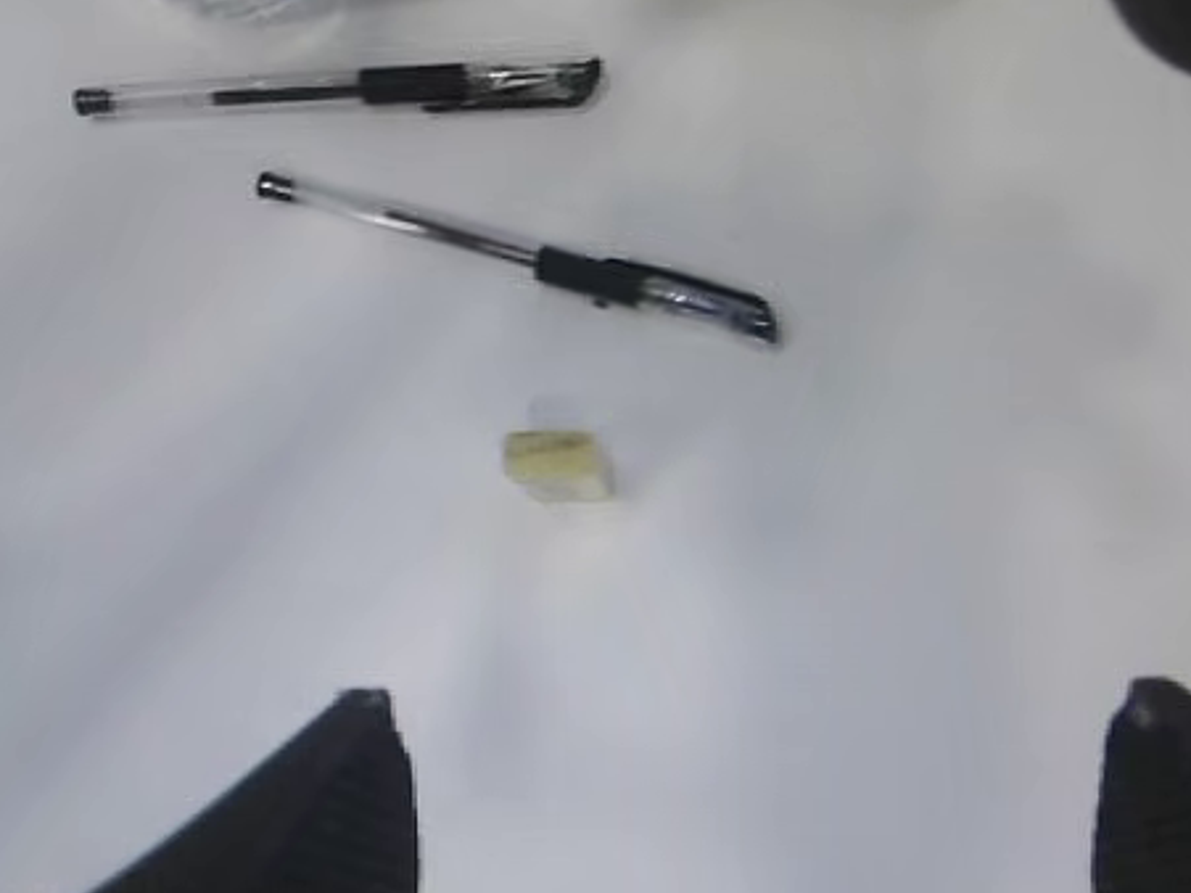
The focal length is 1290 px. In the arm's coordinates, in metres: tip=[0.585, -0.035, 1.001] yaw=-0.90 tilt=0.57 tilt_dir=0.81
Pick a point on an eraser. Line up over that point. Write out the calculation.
Eraser: at (558, 463)
Going straight down, the gripper lands at: (803, 658)
Error right in the image ≈ -0.059 m
Error up in the image ≈ 0.048 m
Image right, in the arm's axes = (cos(yaw), sin(yaw)) = (cos(-0.90), sin(-0.90)) = (0.622, -0.783)
Image up, in the arm's axes = (-sin(yaw), cos(yaw)) = (0.783, 0.622)
Move = error right × image right + error up × image up = -0.059 × (0.622, -0.783) + 0.048 × (0.783, 0.622) = (0.001, 0.076) m
Target = tip + move = (0.585, -0.035) + (0.001, 0.076) = (0.586, 0.041) m
Distance to move = √(0.001² + 0.076²) = 0.076 m
Lined up to begin with (within 0.02 m)? 0.076 ≥ 0.02, so no
